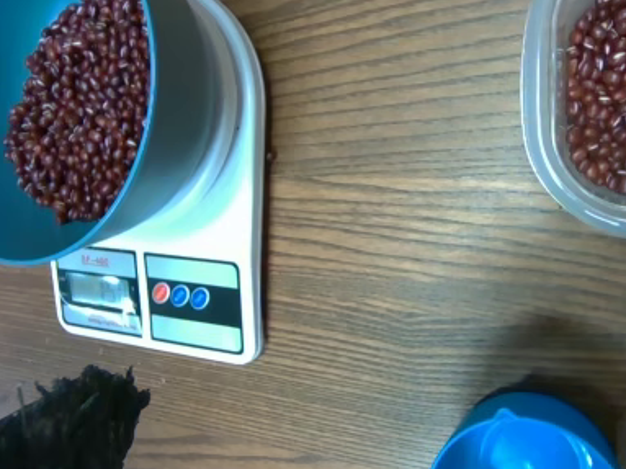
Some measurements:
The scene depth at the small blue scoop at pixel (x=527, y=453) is 265 mm.
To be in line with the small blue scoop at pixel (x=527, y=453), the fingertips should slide 66 mm to the right.
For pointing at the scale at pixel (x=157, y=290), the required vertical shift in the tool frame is down.
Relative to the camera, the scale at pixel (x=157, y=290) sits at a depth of 320 mm.
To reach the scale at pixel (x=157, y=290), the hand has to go left.
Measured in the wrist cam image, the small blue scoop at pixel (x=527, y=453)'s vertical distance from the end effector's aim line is 152 mm down.
